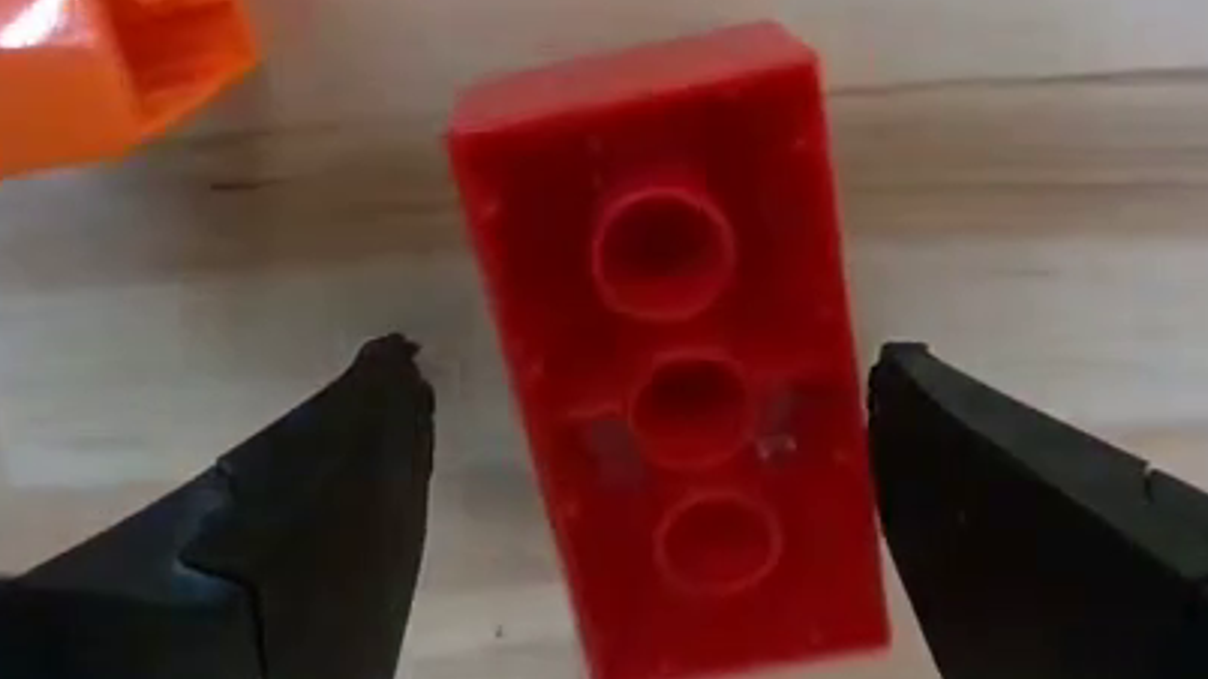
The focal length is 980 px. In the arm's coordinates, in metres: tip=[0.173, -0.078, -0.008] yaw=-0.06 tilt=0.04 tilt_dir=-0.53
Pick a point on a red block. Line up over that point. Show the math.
Red block: at (638, 157)
Spot straight below the gripper: (654, 383)
Gap right in the image ≈ -0.004 m
Gap up in the image ≈ 0.031 m
Image right, in the arm's axes = (cos(yaw), sin(yaw)) = (cos(-0.06), sin(-0.06)) = (0.998, -0.060)
Image up, in the arm's axes = (-sin(yaw), cos(yaw)) = (0.060, 0.998)
Move = gap right × image right + gap up × image up = -0.004 × (0.998, -0.060) + 0.031 × (0.060, 0.998) = (-0.002, 0.031) m
Goal = tip + move = (0.173, -0.078) + (-0.002, 0.031) = (0.171, -0.047) m
Length of the move = √((-0.002)² + 0.031²) = 0.031 m
Lined up to begin with (within 0.02 m)? 0.031 ≥ 0.02, so no
